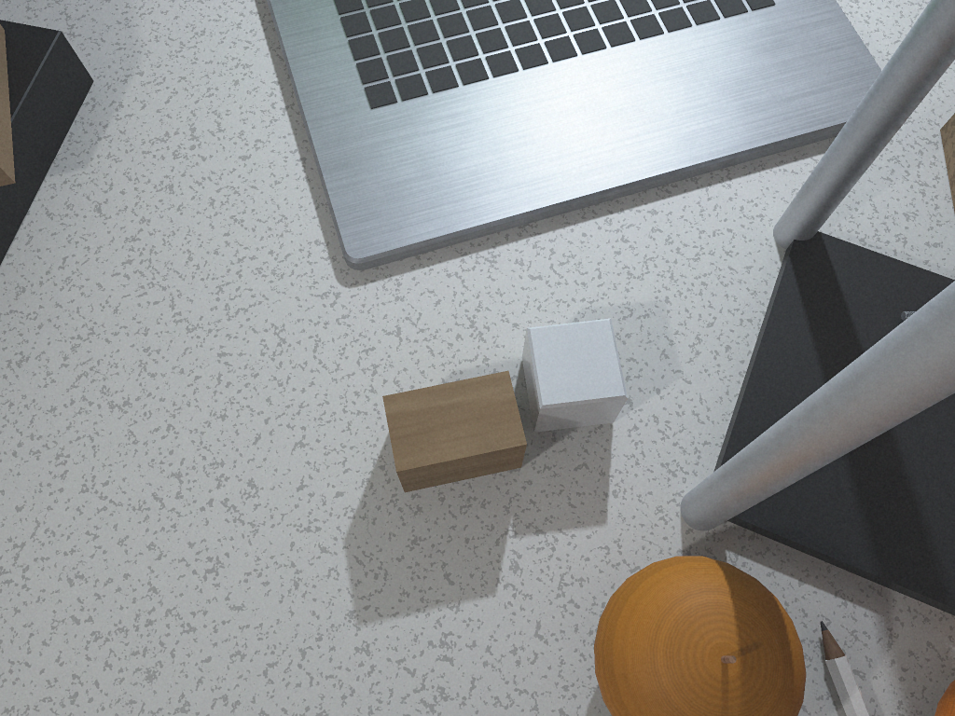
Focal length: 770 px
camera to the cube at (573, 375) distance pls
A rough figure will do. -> About 364 millimetres
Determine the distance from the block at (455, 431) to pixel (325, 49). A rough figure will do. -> About 266 millimetres
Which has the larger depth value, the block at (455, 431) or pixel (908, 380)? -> The block at (455, 431)
